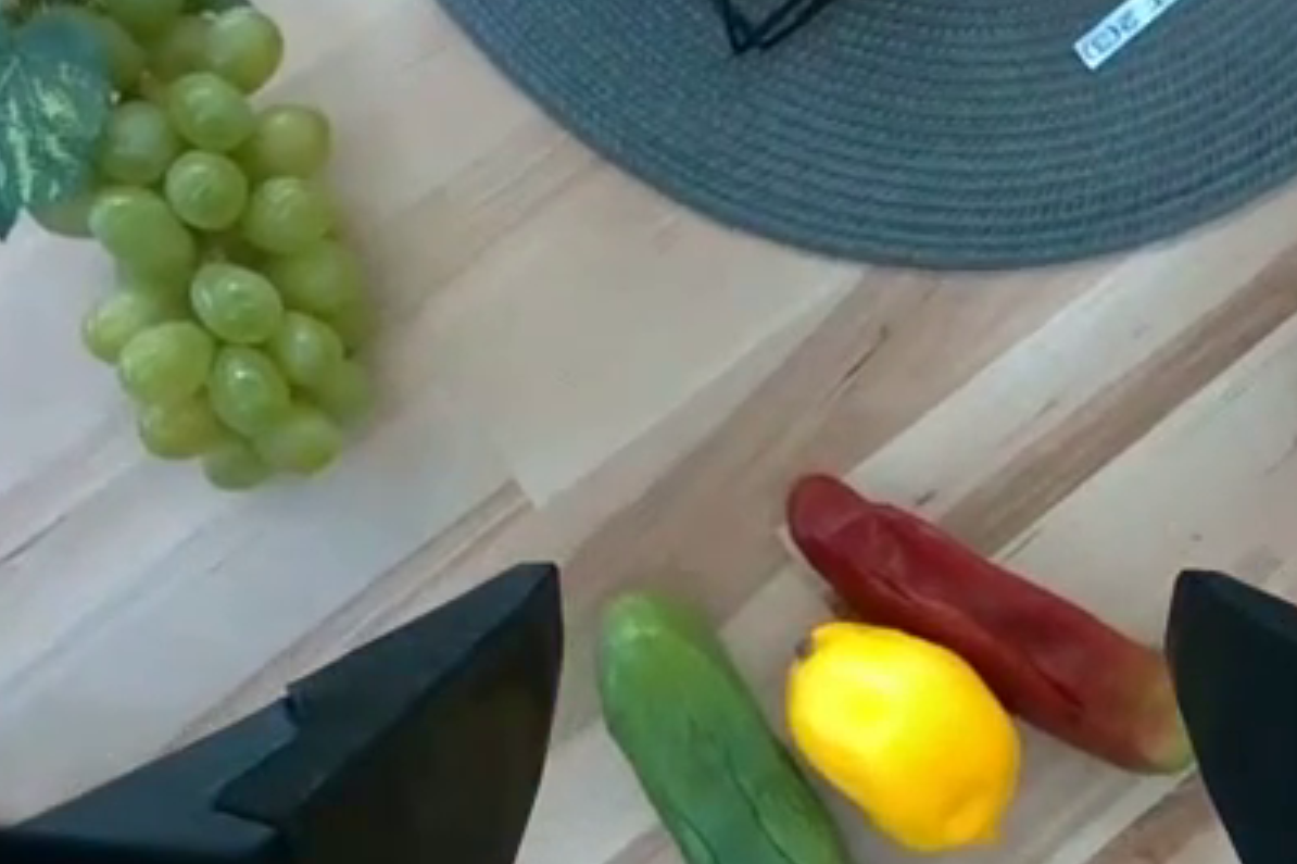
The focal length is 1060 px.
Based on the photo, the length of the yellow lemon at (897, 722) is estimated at 2.5 in.
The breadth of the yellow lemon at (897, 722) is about 1.7 in.
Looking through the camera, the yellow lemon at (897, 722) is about 10.1 in away.
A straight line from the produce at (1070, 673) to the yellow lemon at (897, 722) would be 2.0 in long.
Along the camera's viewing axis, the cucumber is 10.3 in out.
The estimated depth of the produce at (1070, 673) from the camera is 10.8 in.
